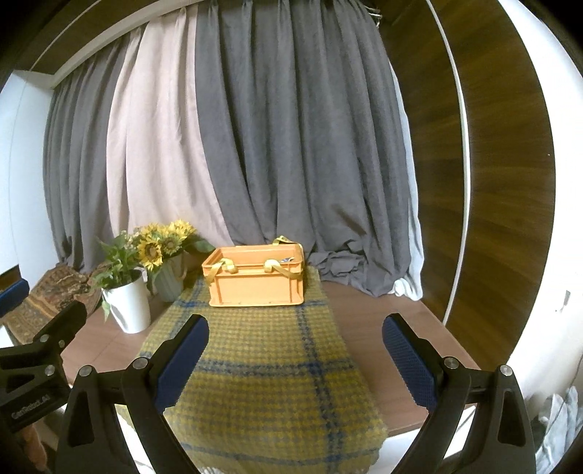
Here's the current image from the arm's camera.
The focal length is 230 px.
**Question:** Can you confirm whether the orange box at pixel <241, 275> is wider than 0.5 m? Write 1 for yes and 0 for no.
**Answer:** 0

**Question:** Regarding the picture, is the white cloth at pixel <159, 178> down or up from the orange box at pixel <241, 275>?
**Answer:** Up.

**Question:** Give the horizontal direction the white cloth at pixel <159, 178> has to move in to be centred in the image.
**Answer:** Right.

